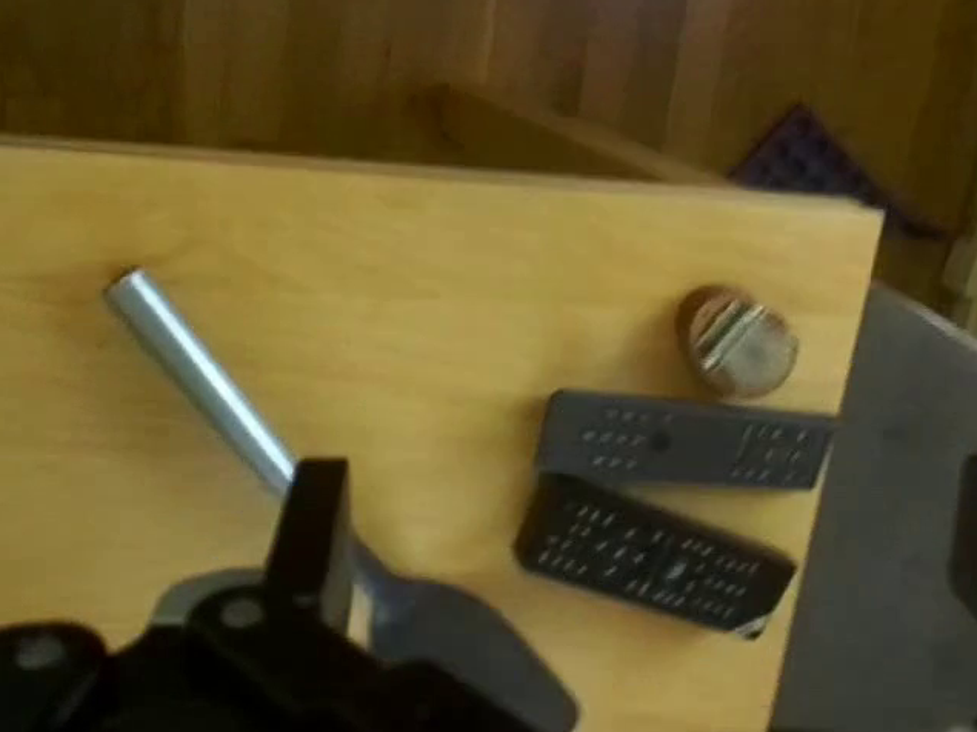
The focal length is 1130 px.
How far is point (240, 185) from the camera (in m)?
0.501
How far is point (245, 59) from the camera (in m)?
1.251
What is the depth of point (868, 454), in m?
0.922
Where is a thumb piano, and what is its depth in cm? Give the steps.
Pixel: (739, 342)
Edge pixels: (687, 295), (779, 386)
Size in the image = sqrt((779 - 687)**2 + (386 - 295)**2) = 129 px
Actual size ~ 6.5 cm
Depth = focal length * actual size / size in the image = 1130 * 6.5 / 129 = 56.9 cm
